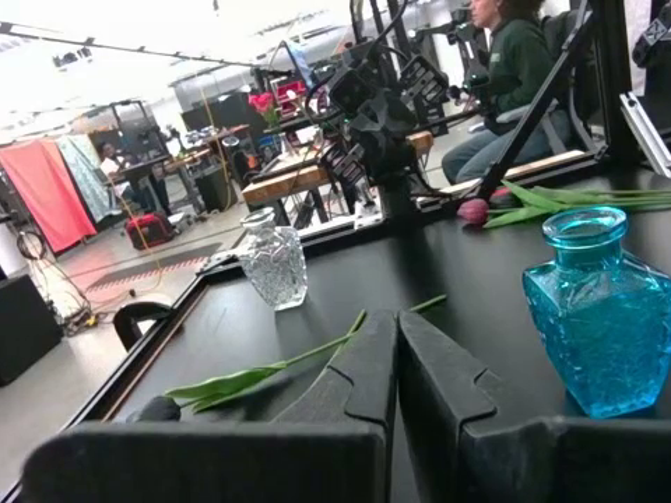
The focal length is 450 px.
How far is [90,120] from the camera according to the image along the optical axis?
5177 millimetres

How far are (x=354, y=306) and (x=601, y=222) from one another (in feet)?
1.101

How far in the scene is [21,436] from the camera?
2.381 m

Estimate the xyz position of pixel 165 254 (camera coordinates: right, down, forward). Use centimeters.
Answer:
(-176.5, 3.8, 481.3)

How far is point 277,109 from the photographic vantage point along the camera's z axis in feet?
7.373

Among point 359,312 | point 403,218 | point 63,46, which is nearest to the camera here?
point 359,312

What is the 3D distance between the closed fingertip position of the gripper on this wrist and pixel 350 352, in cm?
3.1

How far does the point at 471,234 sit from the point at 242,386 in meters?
0.377

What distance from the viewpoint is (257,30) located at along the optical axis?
16.850 feet

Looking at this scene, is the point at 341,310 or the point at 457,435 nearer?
the point at 457,435

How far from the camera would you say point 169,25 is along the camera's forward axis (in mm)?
5006

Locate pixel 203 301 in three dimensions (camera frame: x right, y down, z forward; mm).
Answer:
(-212, 80, 741)

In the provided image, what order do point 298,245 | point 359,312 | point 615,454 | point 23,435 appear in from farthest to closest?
point 23,435 > point 298,245 > point 359,312 > point 615,454

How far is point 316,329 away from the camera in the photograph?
20.80 inches

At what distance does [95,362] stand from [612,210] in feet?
10.625

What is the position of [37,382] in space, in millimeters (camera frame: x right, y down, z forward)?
(-1893, 832, 2943)

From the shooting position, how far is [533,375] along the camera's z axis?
341 millimetres

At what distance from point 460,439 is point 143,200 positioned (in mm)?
5823

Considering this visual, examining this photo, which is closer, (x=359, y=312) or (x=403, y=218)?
(x=359, y=312)

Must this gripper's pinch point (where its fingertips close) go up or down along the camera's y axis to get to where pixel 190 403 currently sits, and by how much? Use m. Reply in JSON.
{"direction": "down", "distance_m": 0.131}

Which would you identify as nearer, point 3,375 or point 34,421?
point 34,421

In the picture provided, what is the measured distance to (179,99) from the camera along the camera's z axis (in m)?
5.299

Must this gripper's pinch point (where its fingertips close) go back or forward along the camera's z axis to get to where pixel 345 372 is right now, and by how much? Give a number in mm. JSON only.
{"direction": "back", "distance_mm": 36}

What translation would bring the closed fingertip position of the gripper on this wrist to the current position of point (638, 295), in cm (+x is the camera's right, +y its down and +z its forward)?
(15.0, 0.4, 13.0)

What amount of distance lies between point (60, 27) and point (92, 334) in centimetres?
336.0

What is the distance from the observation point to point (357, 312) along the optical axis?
53.5 centimetres

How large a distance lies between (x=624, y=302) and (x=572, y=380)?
0.067m
